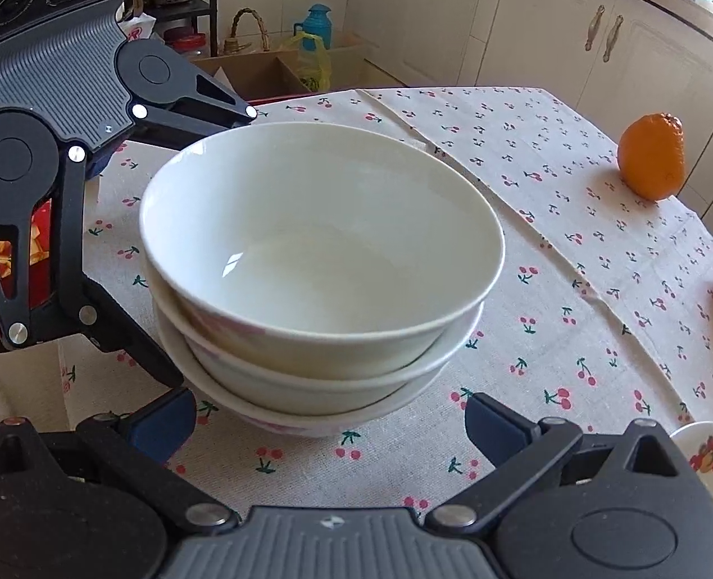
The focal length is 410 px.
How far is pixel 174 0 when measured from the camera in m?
1.096

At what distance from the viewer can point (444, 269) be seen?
0.142 meters

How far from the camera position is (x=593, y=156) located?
39.3 centimetres

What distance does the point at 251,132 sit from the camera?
146mm

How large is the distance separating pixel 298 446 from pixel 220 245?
0.085 m

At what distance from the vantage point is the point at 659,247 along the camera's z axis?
0.989 feet

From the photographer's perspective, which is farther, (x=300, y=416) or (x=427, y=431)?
(x=427, y=431)

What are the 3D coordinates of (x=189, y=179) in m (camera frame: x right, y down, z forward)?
(-0.057, -0.038, 0.131)

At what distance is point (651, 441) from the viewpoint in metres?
0.073

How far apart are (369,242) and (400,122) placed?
0.230 metres

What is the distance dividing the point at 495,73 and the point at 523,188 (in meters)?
1.082

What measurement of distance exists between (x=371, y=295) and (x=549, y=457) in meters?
0.091

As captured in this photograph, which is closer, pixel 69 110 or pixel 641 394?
pixel 69 110

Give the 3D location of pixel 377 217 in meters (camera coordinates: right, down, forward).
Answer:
(0.008, -0.027, 0.157)

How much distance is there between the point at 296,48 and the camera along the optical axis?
1197mm

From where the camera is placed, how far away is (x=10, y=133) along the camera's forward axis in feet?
0.347

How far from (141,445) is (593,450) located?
11.0 centimetres

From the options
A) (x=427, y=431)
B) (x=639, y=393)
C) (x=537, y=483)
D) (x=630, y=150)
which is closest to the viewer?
(x=537, y=483)

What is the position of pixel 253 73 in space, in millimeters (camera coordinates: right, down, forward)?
(-266, -579, 987)

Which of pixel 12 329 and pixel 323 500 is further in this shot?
pixel 323 500

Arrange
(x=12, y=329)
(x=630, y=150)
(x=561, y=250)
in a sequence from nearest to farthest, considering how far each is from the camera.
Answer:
(x=12, y=329), (x=561, y=250), (x=630, y=150)

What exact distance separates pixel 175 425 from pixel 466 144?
0.320 metres

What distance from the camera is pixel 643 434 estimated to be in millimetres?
76
